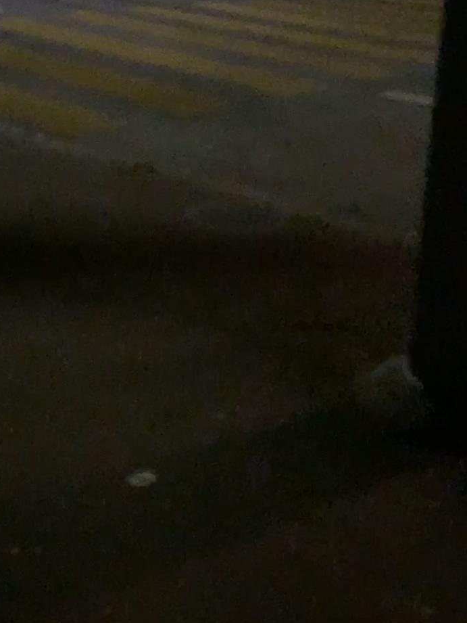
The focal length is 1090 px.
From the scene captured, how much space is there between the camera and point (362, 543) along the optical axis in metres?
2.62

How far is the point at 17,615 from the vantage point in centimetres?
233

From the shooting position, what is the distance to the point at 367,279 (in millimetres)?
4368

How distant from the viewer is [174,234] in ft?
15.7

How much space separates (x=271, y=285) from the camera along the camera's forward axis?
426 cm

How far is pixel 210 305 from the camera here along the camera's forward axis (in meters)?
4.04

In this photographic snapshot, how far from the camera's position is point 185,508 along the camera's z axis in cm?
274
